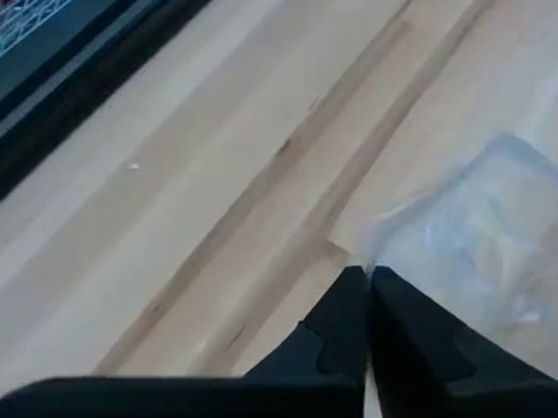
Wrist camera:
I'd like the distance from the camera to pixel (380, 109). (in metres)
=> Depth: 0.308 m.
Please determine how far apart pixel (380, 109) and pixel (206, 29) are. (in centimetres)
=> That's roughly 16.0 cm.
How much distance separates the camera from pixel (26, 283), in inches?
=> About 11.7 in from the camera.
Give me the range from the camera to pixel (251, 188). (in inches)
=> That's 11.7 in.
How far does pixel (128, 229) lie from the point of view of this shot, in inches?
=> About 11.9 in from the camera.
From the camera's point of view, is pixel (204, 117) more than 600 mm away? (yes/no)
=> no
